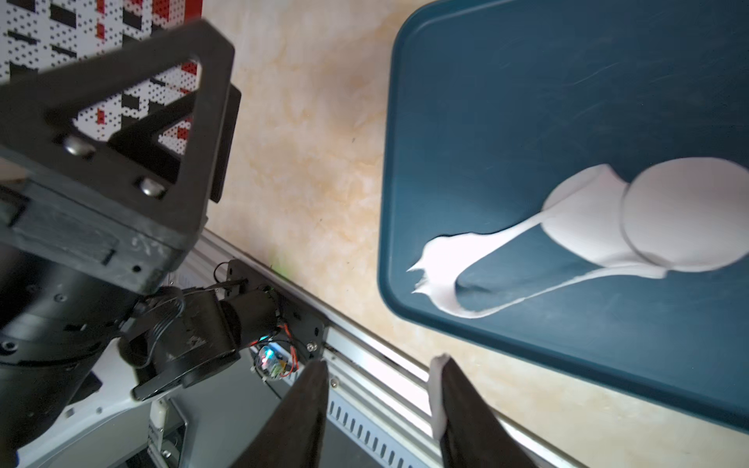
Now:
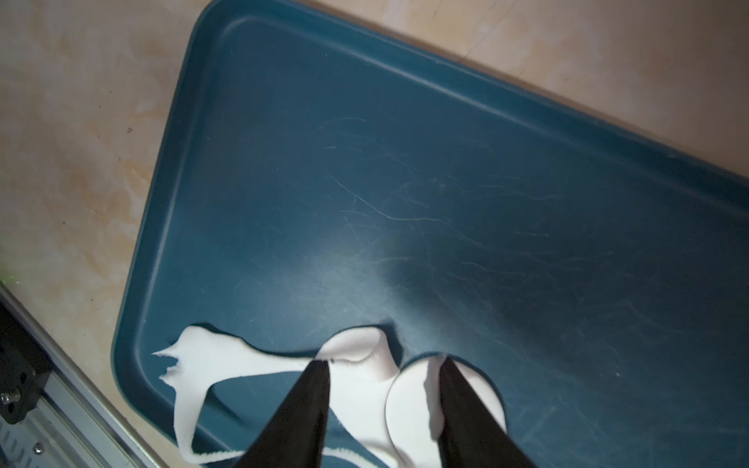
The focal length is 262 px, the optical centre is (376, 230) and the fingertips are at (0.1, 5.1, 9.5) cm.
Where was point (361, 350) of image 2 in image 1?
[584, 184]
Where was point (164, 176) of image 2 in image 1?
[390, 151]
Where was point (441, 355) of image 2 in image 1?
[667, 159]
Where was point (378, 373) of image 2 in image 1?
[607, 192]
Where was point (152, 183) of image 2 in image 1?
[384, 159]
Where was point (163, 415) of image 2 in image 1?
[424, 317]
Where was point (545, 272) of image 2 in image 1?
out of view
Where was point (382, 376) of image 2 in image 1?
[612, 193]
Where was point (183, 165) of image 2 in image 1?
[397, 139]
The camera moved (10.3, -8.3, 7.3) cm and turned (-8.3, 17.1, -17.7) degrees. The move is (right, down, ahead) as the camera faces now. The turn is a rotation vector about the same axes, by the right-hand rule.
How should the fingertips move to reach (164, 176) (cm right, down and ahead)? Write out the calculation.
In image 1: (390, 151)
Lens distortion: small
Corrected for the turn = (390, 151) rotated by (8.3, -17.1, 17.7) degrees = (342, 102)
Shift in x = 342 − 164 = 178 px
Pixels from centre = 342 − 376 = -34 px
Depth = (focal length × move right − pixels from centre × move ahead) / shift = (262 × 10.3 − (-34) × 7.3) / 178 = (2698.6 − (-248.2)) / 178 = 2946.8 / 178 = 16.6 cm
Right of the camera ≈ -13.5 cm
Down from the camera ≈ -3.1 cm
Offset = (right, down, depth) − fingertips = (-13.5, -3.1, 16.6) − (0.1, 5.1, 9.5) = (-13.6, -8.2, 7.1) cm
Is that point where the fingertips would close? no
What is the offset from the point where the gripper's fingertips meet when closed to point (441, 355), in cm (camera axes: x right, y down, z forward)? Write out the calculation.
In image 1: (667, 159)
Lens distortion: small, but non-square pixels can throw off triangulation
Depth by eye ≈ 14.0 cm
Right of the camera ≈ 3.5 cm
Down from the camera ≈ 6.3 cm
Offset = (right, down, depth) − fingertips = (3.5, 6.3, 14.0) − (0.1, 5.1, 9.5) = (3.4, 1.2, 4.5) cm
Is that point where the fingertips would close? no
